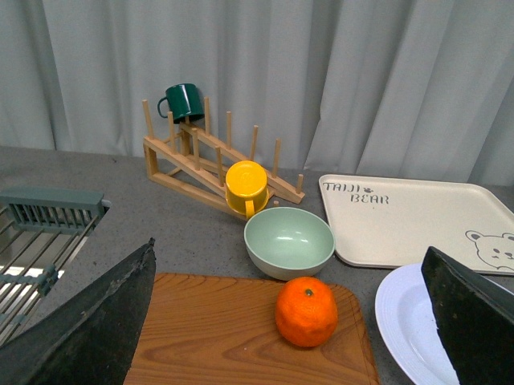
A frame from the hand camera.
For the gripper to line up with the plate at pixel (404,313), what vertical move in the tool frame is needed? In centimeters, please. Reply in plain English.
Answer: Move 27.6 centimetres down.
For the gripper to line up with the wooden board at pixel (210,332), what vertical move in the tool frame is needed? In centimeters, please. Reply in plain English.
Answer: Move 27.2 centimetres down.
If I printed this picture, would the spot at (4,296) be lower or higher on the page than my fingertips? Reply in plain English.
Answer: The spot at (4,296) is lower in the picture.
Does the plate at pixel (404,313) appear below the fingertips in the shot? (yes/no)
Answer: Yes.
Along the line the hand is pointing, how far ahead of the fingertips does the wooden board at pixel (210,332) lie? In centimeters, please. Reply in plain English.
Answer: Around 17.7 centimetres forward.
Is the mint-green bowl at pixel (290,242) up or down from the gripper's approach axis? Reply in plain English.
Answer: Move down.
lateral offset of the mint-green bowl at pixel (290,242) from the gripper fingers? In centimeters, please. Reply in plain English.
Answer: 4.6 centimetres right, more or less.
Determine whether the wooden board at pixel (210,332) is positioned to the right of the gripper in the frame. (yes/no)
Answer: no
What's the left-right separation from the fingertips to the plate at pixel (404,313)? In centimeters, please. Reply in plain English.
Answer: Best guess: 18.5 centimetres right.
